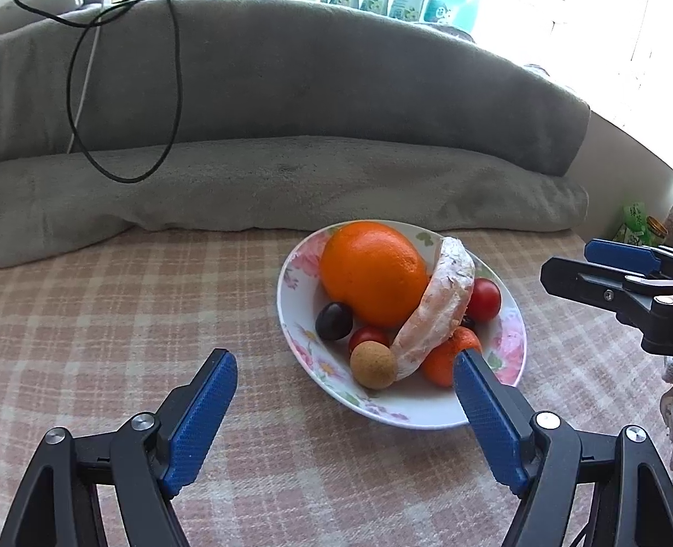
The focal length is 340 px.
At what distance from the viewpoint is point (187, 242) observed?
10.70 inches

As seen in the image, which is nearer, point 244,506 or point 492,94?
point 244,506

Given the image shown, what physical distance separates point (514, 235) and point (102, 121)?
0.474m

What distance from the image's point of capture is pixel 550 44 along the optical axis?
3.231ft

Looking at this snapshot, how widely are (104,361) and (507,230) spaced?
442 mm

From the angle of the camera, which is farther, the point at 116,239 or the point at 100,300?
the point at 116,239

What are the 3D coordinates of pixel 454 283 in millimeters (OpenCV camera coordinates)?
(70, 6, 192)

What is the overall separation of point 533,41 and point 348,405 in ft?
5.128

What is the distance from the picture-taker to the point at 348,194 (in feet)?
0.998

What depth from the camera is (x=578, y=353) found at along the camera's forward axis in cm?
25.4

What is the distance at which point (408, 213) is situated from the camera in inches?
12.87

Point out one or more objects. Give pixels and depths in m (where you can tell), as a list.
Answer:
- red tomato (485, 299): 0.225 m
- plastic-wrapped fruit (439, 304): 0.188 m
- small brown fruit (373, 364): 0.182 m
- floral white bowl (510, 343): 0.217 m
- black cable (179, 90)

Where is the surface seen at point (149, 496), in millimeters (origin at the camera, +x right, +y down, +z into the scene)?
(-38, 46, 49)

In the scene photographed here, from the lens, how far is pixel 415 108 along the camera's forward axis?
304 mm

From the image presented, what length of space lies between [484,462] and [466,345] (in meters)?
0.079

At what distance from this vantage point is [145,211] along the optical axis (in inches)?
9.55

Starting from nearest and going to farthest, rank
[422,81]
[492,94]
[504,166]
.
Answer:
[422,81]
[492,94]
[504,166]

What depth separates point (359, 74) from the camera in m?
0.266
